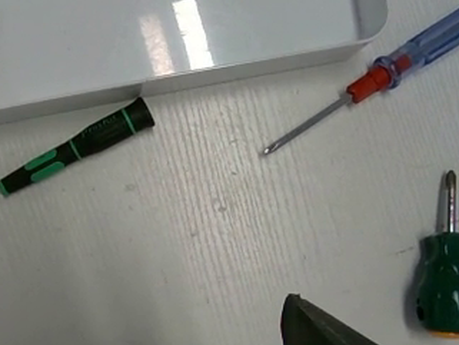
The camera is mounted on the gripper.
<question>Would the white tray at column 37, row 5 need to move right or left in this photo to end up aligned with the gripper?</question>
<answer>Right</answer>
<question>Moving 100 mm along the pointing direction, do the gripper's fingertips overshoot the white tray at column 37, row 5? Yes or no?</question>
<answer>No</answer>
